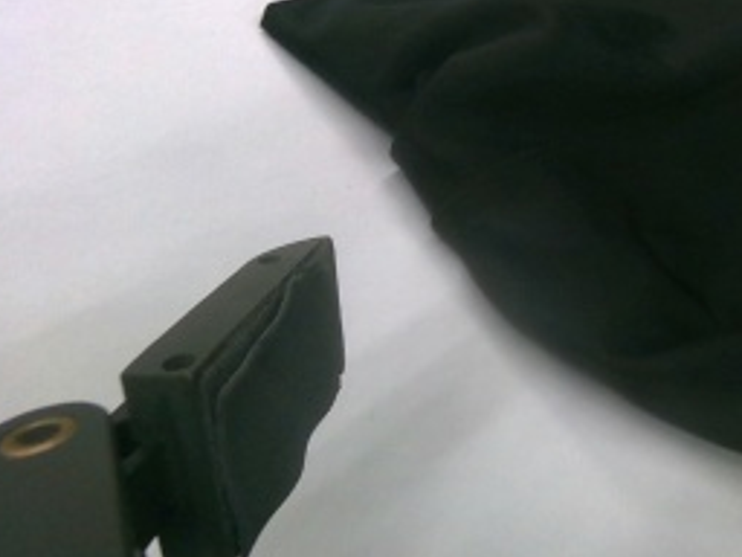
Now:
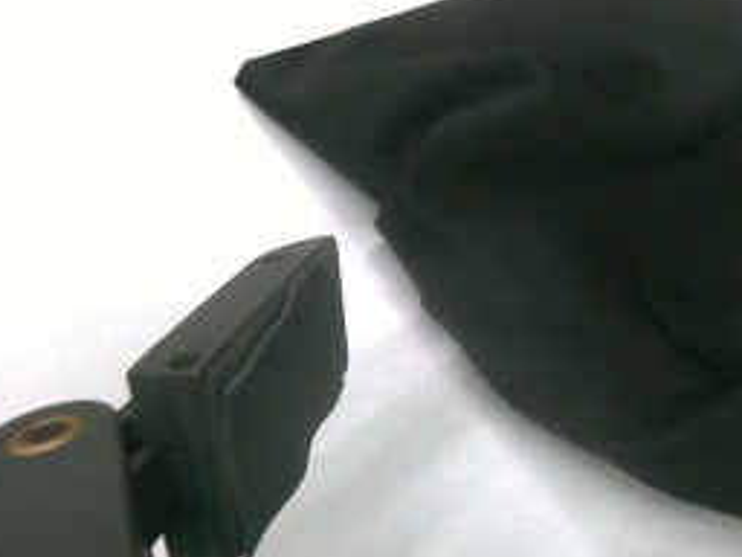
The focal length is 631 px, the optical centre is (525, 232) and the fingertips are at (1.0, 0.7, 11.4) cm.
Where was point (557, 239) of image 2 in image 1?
[562, 170]
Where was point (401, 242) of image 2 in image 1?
[413, 170]
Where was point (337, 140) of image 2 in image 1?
[354, 77]
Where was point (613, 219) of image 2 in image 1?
[615, 155]
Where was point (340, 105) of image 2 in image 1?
[358, 45]
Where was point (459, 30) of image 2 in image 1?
out of view
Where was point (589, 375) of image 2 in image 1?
[590, 297]
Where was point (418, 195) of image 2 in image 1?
[428, 128]
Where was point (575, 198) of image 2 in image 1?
[580, 134]
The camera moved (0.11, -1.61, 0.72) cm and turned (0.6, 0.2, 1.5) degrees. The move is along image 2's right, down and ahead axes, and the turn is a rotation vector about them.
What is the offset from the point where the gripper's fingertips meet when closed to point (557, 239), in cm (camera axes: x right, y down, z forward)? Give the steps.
Same point in image 1: (562, 170)
Lens distortion: small
Corrected for the turn = (562, 170) rotated by (-0.6, -0.2, -1.5) degrees = (558, 176)
Parallax in y = 176 - 239 = -63 px
Pixels from centre = 176 - 232 = -56 px
Depth = (focal length * move down - pixels from centre * move ahead) / parallax = (631 * (-1.61) - (-56) * 0.72) / (-63) = (-1015.91 - (-40.32)) / (-63) = -975.59 / (-63) = 15.5 cm
Right of the camera = (x - centre x) * depth / focal length = (557 - 525) * 15.5 / 631 = 0.8 cm
Down from the camera = (y - centre y) * depth / focal length = (239 - 232) * 15.5 / 631 = 0.2 cm
Offset = (right, down, depth) - fingertips = (0.8, 0.2, 15.5) - (1.0, 0.7, 11.4) = (-0.2, -0.5, 4.1) cm
Between the fingers? no
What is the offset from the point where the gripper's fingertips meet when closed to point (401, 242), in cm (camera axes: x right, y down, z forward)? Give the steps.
Same point in image 1: (413, 170)
Lens distortion: small
Corrected for the turn = (413, 170) rotated by (-0.6, -0.2, -1.5) degrees = (409, 180)
Parallax in y = 180 - 242 = -62 px
Pixels from centre = 180 - 232 = -52 px
Depth = (focal length * move down - pixels from centre * move ahead) / parallax = (631 * (-1.61) - (-52) * 0.72) / (-62) = (-1015.91 - (-37.44)) / (-62) = -978.47 / (-62) = 15.8 cm
Right of the camera = (x - centre x) * depth / focal length = (401 - 525) * 15.8 / 631 = -3.1 cm
Down from the camera = (y - centre y) * depth / focal length = (242 - 232) * 15.8 / 631 = 0.3 cm
Offset = (right, down, depth) - fingertips = (-3.1, 0.3, 15.8) - (1.0, 0.7, 11.4) = (-4.1, -0.4, 4.4) cm
Between the fingers? no
